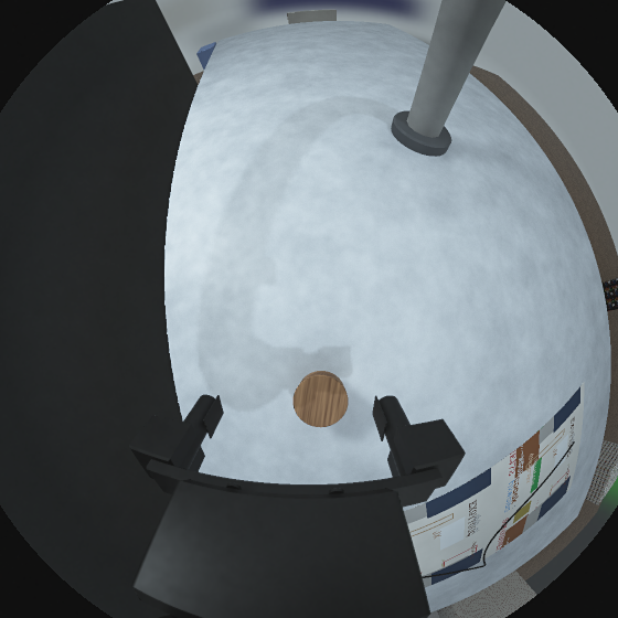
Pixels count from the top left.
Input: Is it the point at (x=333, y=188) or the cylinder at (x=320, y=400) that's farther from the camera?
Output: The point at (x=333, y=188)
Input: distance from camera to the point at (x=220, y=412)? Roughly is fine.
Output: 115 millimeters
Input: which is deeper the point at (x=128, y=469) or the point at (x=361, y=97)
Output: The point at (x=361, y=97)
